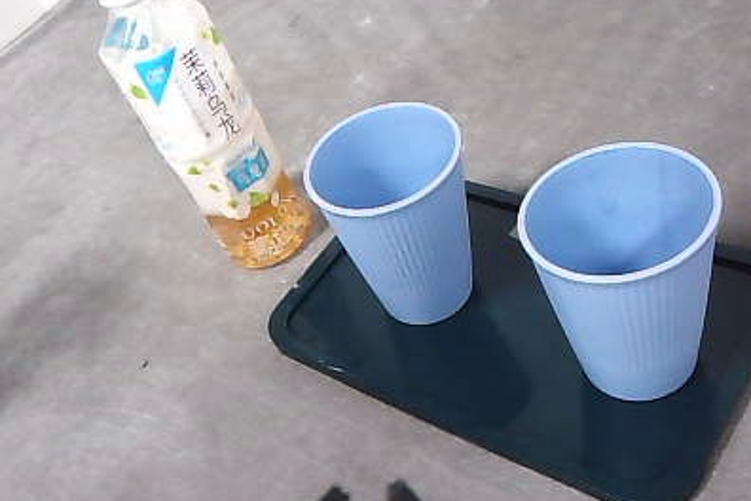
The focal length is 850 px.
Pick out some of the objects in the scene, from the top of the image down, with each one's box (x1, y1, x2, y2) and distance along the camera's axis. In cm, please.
- blue plastic cup: [303, 102, 472, 325]; 47.3 cm
- blue plastic cup: [518, 142, 723, 400]; 41.4 cm

